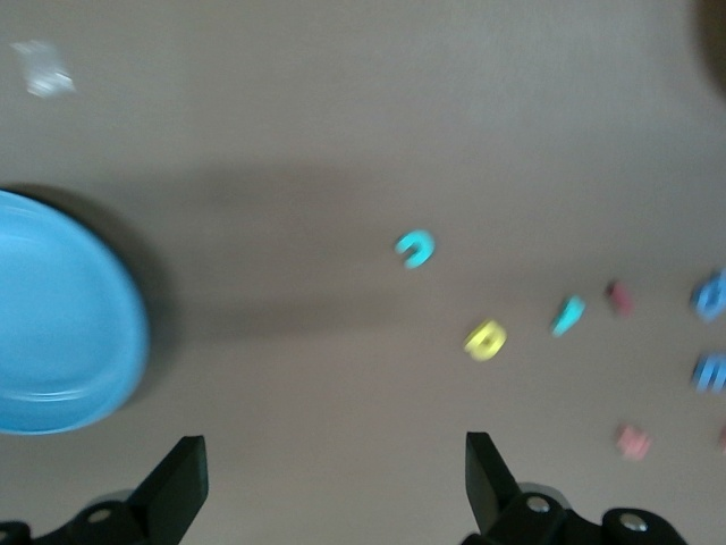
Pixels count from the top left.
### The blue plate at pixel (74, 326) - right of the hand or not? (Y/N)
N

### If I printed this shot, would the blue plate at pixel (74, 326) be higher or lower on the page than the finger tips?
higher

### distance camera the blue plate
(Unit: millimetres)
348 millimeters

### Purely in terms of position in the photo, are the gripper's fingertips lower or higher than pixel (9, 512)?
higher

